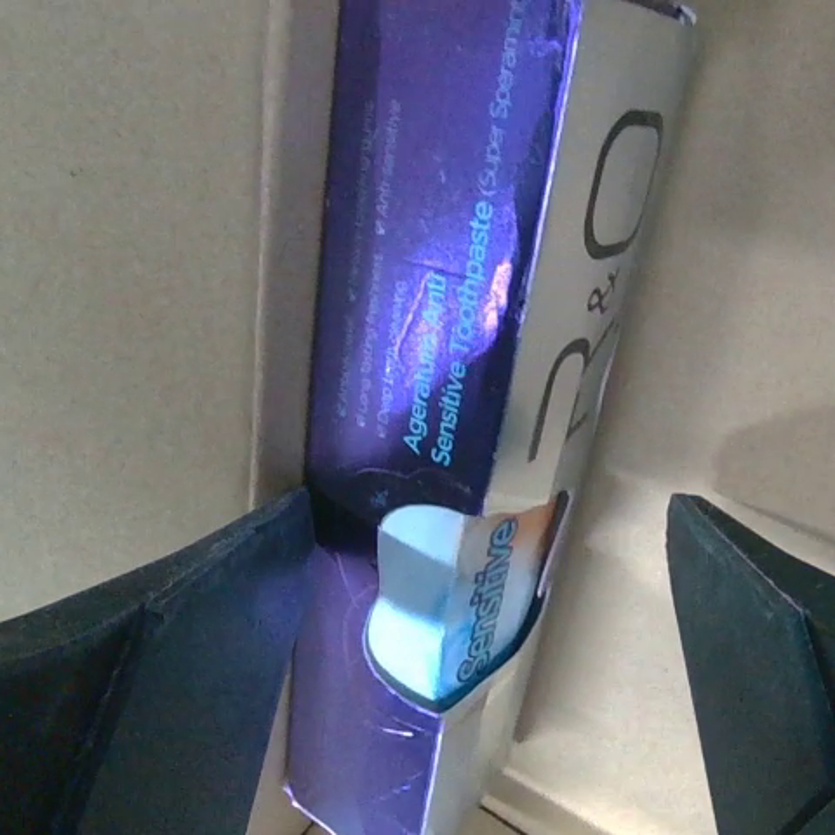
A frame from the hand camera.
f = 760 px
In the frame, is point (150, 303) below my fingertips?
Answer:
no
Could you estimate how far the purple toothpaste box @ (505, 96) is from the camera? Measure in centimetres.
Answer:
10.5
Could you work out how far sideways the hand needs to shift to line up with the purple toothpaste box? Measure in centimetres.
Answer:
0.3 right
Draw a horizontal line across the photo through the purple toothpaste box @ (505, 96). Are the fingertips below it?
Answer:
yes
